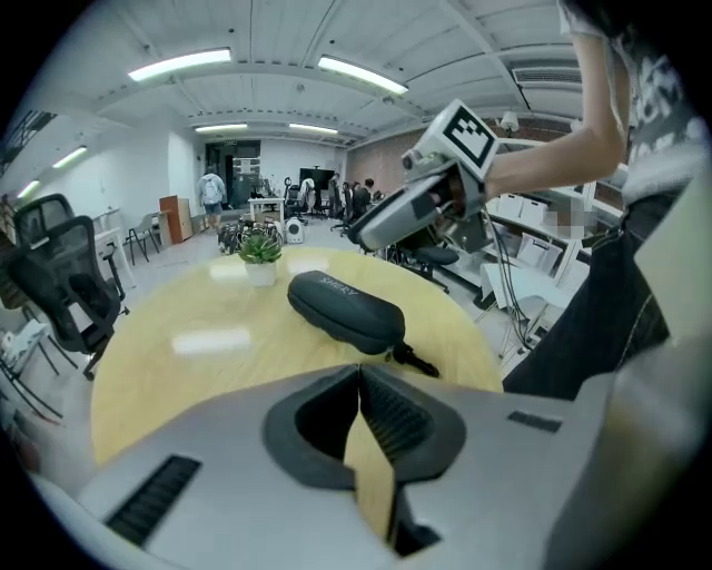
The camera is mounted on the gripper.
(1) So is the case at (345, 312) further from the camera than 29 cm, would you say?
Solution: Nope
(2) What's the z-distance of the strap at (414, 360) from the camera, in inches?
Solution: 7 in
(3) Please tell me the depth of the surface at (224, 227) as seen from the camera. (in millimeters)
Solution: 2079 mm
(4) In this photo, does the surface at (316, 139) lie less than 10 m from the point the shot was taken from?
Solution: Yep
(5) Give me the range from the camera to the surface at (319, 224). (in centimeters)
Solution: 436 cm
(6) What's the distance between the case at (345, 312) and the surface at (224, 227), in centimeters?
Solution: 289 cm
